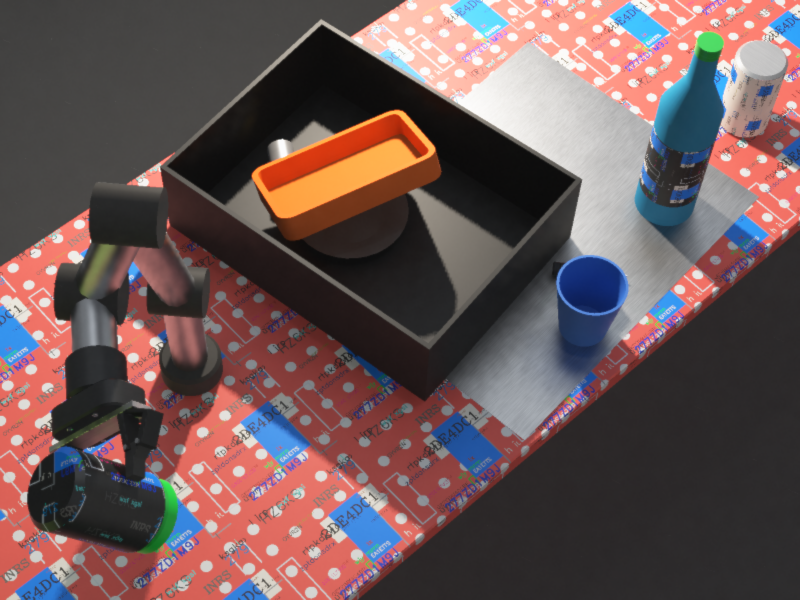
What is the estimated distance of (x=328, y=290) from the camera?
1.78 meters

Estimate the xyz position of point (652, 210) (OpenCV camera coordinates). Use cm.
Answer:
(31.5, -11.2, 194.9)

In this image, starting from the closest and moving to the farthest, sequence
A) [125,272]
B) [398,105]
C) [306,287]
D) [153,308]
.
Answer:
[125,272] < [153,308] < [306,287] < [398,105]

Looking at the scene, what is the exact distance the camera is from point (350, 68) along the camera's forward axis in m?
2.00

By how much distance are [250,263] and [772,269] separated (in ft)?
3.95

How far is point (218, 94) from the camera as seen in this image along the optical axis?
2.92 meters

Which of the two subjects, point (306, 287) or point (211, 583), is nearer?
point (211, 583)

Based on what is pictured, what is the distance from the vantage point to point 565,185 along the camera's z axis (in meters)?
1.87

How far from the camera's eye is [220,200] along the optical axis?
1964 millimetres

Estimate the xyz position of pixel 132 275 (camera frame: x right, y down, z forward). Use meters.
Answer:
(-0.326, -0.030, 1.905)

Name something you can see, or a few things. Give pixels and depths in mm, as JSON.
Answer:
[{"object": "jar", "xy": [100, 502], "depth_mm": 1318}, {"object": "bottle", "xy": [682, 139], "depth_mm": 1820}]

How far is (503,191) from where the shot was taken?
1968 millimetres

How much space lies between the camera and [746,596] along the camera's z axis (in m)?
2.41

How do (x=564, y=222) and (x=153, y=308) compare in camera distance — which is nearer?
(x=153, y=308)

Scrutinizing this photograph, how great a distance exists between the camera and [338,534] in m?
1.73

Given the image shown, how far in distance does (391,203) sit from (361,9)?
117.5 cm

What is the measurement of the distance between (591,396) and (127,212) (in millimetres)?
692

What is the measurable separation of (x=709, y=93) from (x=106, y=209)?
29.86 inches
